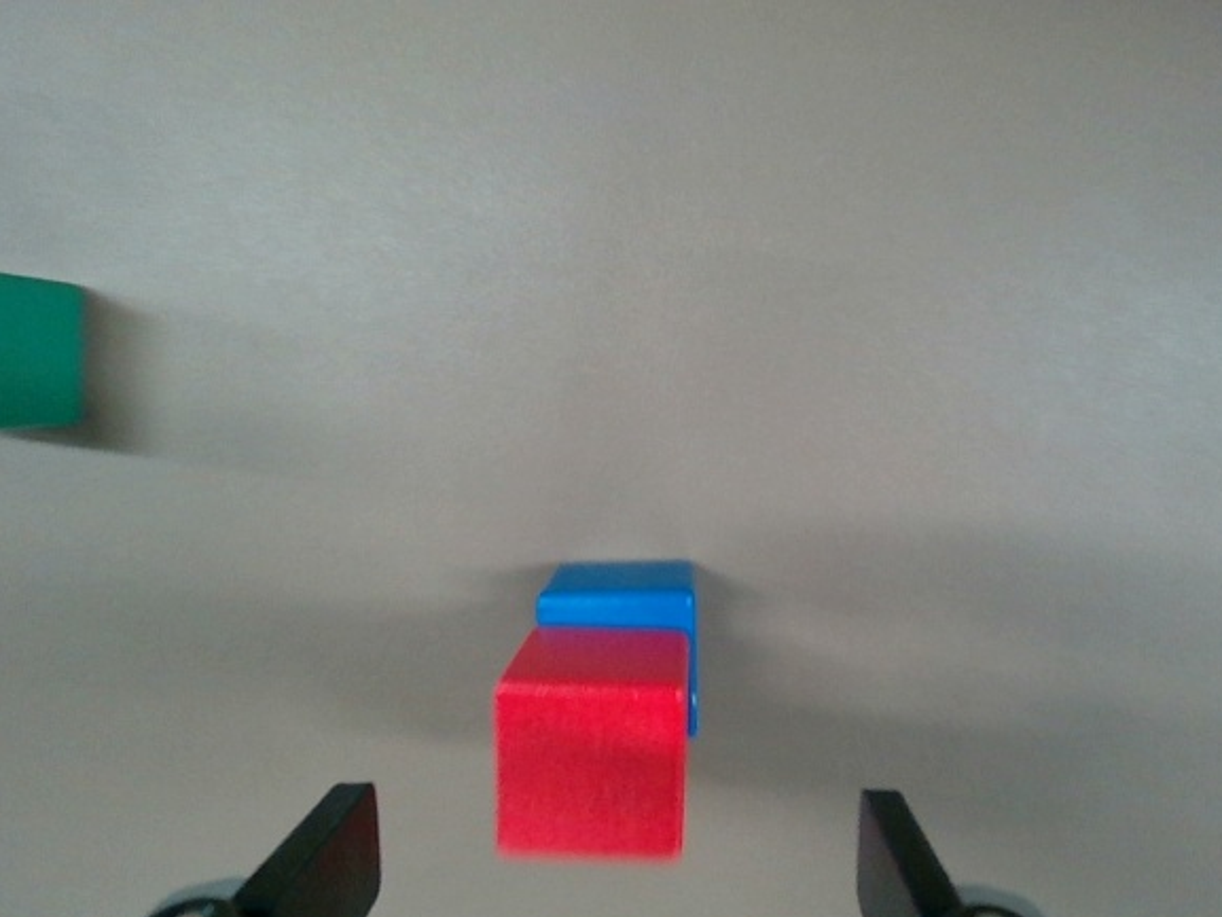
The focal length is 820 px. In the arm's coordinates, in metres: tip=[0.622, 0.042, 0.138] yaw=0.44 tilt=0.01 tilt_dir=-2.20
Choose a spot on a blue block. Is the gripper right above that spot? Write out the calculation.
Blue block: pixel (587, 594)
Spot straight below the gripper: (638, 730)
Error right in the picture ≈ -0.018 m
Error up in the picture ≈ 0.022 m
Picture right, in the arm's axes = (cos(yaw), sin(yaw)) = (cos(0.44), sin(0.44)) = (0.905, 0.426)
Picture up, in the arm's axes = (-sin(yaw), cos(yaw)) = (-0.426, 0.905)
Move = error right × picture right + error up × picture up = -0.018 × (0.905, 0.426) + 0.022 × (-0.426, 0.905) = (-0.026, 0.012) m
Target = tip + move = (0.622, 0.042) + (-0.026, 0.012) = (0.596, 0.054) m
Distance to move = √((-0.026)² + 0.012²) = 0.029 m
Lined up (within 0.02 m)? 0.029 ≥ 0.02, so no
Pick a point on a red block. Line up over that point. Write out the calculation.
Red block: pixel (594, 704)
Spot straight below the gripper: (638, 730)
Error right in the picture ≈ -0.011 m
Error up in the picture ≈ 0.006 m
Picture right, in the arm's axes = (cos(yaw), sin(yaw)) = (cos(0.44), sin(0.44)) = (0.905, 0.426)
Picture up, in the arm's axes = (-sin(yaw), cos(yaw)) = (-0.426, 0.905)
Move = error right × picture right + error up × picture up = -0.011 × (0.905, 0.426) + 0.006 × (-0.426, 0.905) = (-0.013, 0.001) m
Target = tip + move = (0.622, 0.042) + (-0.013, 0.001) = (0.609, 0.043) m
Distance to move = √((-0.013)² + 0.001²) = 0.013 m
Lined up already (within 0.02 m)? 0.013 < 0.02, so yes
